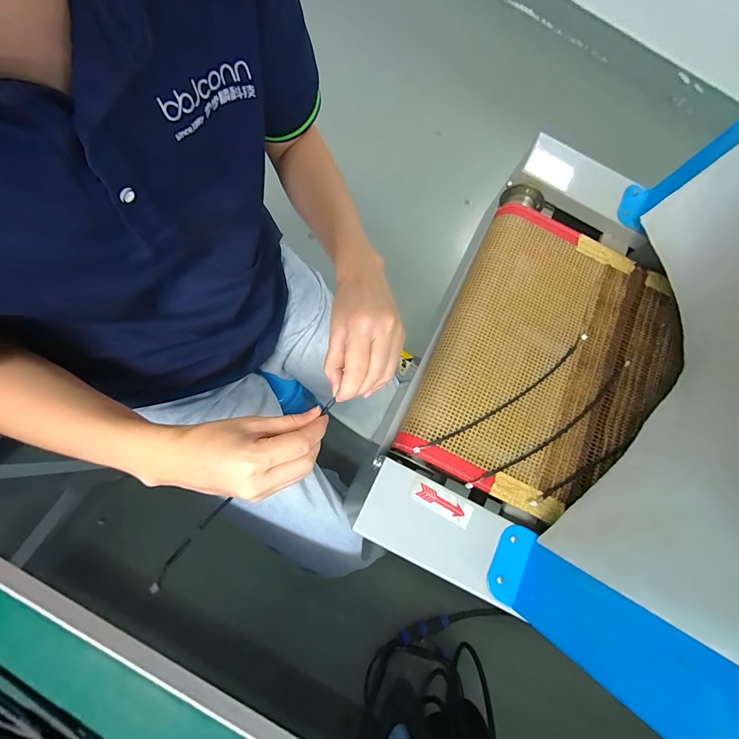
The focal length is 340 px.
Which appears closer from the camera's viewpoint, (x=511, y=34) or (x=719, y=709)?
(x=719, y=709)

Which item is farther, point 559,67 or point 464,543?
point 559,67

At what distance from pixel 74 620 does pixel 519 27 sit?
2527 mm

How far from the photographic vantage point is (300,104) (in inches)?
12.73

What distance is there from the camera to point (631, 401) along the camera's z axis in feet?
1.440

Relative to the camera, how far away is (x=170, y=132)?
238 millimetres

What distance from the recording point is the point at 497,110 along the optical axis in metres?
1.973

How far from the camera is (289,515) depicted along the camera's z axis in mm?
453

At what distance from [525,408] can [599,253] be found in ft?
0.873

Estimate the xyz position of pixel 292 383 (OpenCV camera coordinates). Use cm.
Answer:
(-13.1, 2.4, 57.6)

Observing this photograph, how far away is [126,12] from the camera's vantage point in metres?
0.165

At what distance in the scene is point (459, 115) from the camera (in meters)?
2.097

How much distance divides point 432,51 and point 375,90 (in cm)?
40.1

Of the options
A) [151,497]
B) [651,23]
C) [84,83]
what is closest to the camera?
[84,83]

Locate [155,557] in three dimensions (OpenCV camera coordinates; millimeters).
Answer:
(-540, 472, 858)

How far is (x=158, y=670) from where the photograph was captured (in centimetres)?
21.7

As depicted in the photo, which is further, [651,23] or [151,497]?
[651,23]

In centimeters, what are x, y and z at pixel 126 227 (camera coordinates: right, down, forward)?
(-18.1, -10.6, 25.4)

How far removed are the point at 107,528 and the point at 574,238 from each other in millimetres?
1244

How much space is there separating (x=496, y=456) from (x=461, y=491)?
6.4cm

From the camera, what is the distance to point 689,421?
0.331 meters

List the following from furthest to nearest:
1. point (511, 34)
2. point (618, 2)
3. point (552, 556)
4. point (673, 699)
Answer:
point (511, 34) → point (618, 2) → point (552, 556) → point (673, 699)

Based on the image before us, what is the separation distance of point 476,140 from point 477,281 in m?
2.184
